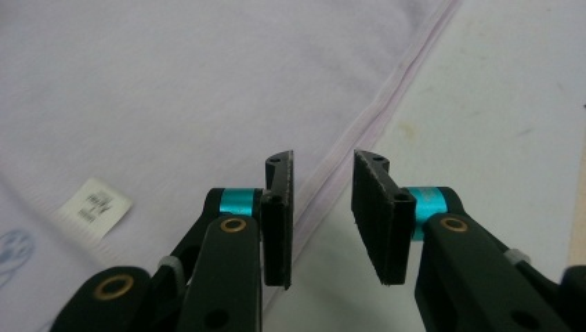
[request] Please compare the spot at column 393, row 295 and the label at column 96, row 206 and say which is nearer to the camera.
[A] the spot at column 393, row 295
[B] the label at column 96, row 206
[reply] A
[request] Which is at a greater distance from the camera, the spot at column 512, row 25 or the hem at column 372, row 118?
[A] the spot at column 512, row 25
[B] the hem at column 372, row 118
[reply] A
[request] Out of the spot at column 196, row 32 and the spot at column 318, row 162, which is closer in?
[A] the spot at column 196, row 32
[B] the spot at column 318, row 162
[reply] B
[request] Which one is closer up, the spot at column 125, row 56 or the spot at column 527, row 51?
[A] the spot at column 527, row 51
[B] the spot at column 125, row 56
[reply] A
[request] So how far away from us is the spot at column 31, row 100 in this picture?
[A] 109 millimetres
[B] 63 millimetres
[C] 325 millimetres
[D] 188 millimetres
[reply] D
